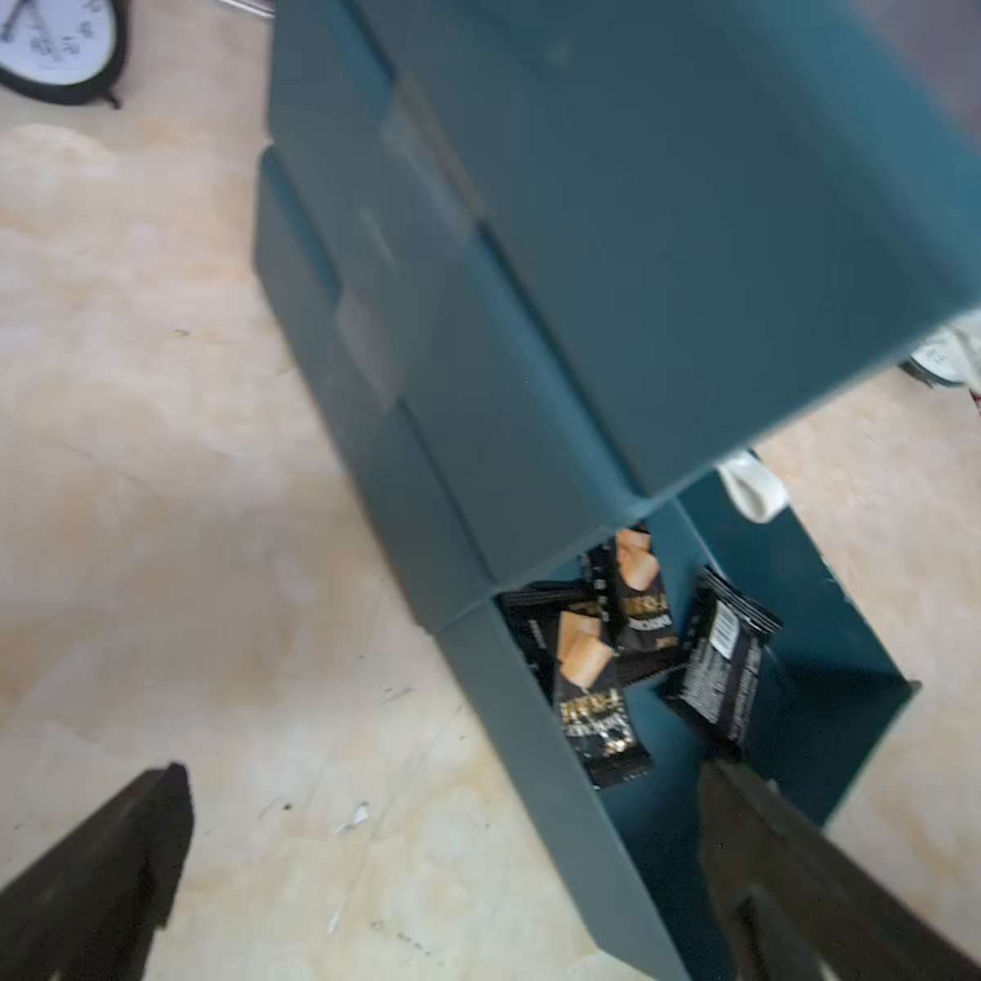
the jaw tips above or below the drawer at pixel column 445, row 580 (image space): below
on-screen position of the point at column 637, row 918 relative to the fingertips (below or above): below
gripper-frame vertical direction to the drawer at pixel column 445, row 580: down
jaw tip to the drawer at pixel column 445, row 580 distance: 12.0 cm
